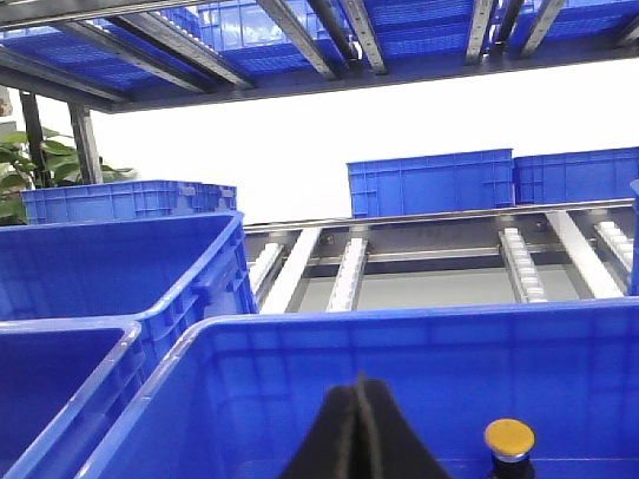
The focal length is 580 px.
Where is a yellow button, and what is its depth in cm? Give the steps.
Position in the image: (509, 438)
Endpoints: (485, 437), (534, 437)
Apparent size = 534 - 485 = 49 px
True size ~ 3.8 cm
Depth = focal length * true size / apparent size = 580 * 3.8 / 49 = 45.0 cm
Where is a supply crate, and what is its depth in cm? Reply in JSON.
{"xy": [166, 273], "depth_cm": 88.9}
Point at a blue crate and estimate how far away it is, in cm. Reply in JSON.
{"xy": [597, 175], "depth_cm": 185.5}
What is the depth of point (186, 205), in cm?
175.8
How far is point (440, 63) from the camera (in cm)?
200.8
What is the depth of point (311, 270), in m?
1.143
